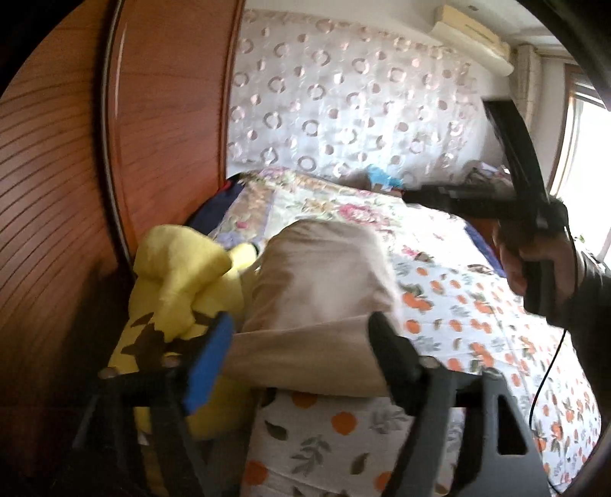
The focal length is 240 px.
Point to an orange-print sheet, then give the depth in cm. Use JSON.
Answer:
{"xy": [477, 306], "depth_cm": 26.8}

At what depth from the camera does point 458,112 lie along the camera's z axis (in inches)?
53.96

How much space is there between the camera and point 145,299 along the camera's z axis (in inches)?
11.66

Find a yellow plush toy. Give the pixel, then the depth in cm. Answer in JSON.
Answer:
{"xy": [183, 275], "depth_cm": 30.4}

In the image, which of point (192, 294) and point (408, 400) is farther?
point (192, 294)

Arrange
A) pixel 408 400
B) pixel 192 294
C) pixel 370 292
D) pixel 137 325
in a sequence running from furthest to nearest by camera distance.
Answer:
pixel 192 294 > pixel 137 325 > pixel 370 292 > pixel 408 400

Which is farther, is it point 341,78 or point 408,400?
point 341,78

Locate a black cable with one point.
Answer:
[543, 380]

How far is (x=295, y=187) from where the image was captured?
1145 mm

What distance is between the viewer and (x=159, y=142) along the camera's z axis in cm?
51.5

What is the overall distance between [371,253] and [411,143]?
74.13 inches

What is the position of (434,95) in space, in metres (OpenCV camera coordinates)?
(1.098, -1.317, 1.342)

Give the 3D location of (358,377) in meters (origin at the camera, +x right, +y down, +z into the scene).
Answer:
(0.038, 0.078, 0.137)

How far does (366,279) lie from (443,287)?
0.167 m

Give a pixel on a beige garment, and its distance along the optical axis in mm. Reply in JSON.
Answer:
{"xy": [321, 290], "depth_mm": 194}

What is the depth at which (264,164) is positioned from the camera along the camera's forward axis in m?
1.859

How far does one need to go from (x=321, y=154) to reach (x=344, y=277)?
1797mm

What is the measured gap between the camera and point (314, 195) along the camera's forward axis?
1139mm

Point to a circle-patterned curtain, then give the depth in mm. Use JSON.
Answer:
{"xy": [344, 95], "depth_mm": 1479}

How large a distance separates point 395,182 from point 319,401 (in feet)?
6.244

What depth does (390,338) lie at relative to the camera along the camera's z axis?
0.087 meters

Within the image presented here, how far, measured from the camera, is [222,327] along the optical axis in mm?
103
